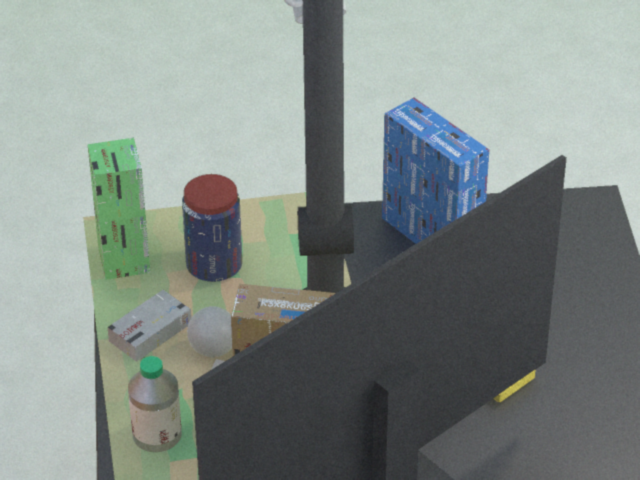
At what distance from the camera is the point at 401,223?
300.7 centimetres

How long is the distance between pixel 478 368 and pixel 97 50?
8.432 feet

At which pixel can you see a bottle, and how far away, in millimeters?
(154, 407), 2631 millimeters

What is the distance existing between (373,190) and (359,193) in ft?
0.11

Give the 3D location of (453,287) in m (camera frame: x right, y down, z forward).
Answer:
(0.161, 0.057, 2.417)

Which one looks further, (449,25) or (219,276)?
(449,25)

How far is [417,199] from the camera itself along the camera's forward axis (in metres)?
2.94

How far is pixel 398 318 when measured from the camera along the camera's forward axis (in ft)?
7.77

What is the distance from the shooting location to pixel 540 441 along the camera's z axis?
106.48 inches

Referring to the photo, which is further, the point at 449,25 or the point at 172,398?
the point at 449,25

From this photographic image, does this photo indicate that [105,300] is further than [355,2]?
No

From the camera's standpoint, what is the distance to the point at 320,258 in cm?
276.5

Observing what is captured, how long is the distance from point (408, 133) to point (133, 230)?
1.381ft

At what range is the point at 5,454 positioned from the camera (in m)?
3.95

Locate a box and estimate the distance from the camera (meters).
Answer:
(149, 325), 2.827 meters

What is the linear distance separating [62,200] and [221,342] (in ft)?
5.93

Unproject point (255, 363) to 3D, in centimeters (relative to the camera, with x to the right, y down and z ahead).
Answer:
(-7.1, 13.7, 221.2)

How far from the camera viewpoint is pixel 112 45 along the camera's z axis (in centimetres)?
495.2

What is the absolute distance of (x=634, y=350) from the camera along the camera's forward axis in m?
2.83
